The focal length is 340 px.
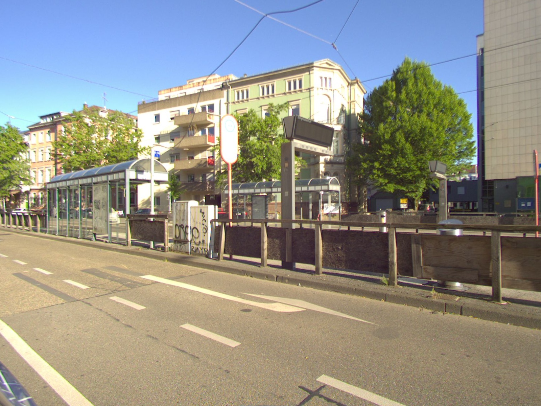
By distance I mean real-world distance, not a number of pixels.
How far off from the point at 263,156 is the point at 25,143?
5367 centimetres

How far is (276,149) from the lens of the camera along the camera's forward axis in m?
30.6

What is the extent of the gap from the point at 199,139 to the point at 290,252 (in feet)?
117

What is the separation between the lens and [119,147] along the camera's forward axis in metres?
42.6

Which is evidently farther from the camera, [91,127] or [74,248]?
[91,127]

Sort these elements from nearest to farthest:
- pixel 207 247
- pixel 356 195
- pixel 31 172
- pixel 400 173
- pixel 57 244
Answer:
pixel 207 247, pixel 57 244, pixel 400 173, pixel 356 195, pixel 31 172

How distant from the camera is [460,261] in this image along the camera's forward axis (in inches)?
196

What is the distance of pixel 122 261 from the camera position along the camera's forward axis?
9043mm

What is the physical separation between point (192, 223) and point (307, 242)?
3764 mm

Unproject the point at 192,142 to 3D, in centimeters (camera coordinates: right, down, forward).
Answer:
(-949, -718, 4106)

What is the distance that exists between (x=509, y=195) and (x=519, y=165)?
9.28ft

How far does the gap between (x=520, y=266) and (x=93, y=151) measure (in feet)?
146

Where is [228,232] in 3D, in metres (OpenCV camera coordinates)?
(-1.05, 0.71, 8.31)

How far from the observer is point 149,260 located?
9.23m

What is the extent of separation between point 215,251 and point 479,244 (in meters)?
5.80

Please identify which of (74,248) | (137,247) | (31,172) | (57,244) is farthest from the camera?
(31,172)

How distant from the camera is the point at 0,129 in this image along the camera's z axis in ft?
180

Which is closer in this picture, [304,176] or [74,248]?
[74,248]

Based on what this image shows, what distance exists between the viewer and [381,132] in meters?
30.2

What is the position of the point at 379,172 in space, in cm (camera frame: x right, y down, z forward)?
(942, -259, 2938)

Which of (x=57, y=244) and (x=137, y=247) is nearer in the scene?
(x=137, y=247)

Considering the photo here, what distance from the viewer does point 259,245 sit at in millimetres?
7541

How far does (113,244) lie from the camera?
1211 centimetres
